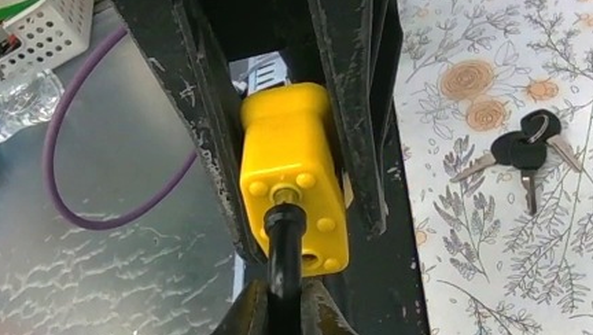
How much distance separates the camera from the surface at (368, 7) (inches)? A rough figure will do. In camera coordinates, the surface at (368, 7) has a depth of 6 inches.
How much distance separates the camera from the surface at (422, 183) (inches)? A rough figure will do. In camera coordinates, the surface at (422, 183) has a depth of 16 inches.
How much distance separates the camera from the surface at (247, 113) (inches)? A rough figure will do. In camera coordinates, the surface at (247, 113) has a depth of 7 inches.
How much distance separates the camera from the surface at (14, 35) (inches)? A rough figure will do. In camera coordinates, the surface at (14, 35) has a depth of 28 inches.
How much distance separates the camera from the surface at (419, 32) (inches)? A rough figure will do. In camera coordinates, the surface at (419, 32) has a depth of 20 inches.
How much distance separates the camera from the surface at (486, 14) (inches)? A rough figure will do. In camera coordinates, the surface at (486, 14) has a depth of 19 inches.
